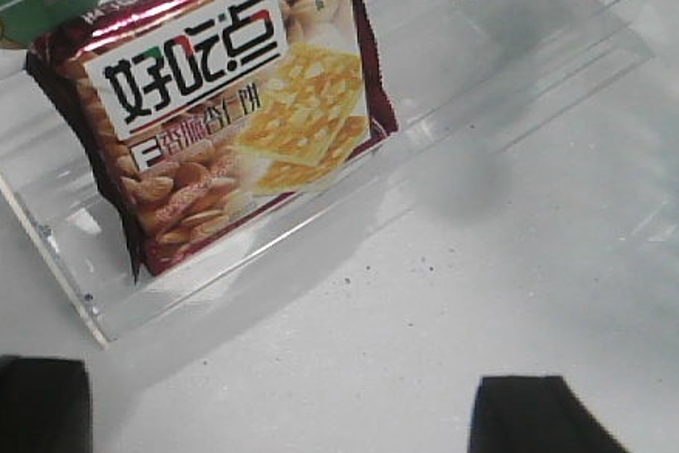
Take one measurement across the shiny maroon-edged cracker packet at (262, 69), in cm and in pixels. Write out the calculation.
True span ≈ 13.2 cm
Edge pixels: (91, 158), (365, 16)
Apparent span = sqrt((365 - 91)^2 + (158 - 16)^2) = 309 px
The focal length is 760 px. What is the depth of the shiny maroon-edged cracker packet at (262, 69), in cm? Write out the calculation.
Distance = focal length * true span / apparent span = 760 * 13.2 / 309 = 32.5 cm
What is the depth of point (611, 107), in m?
0.408
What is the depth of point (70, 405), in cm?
10.1
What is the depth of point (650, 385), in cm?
33.2
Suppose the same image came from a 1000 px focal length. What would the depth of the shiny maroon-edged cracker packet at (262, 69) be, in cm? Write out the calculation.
Distance = focal length * true span / apparent span = 1000 * 13.2 / 309 = 42.7 cm
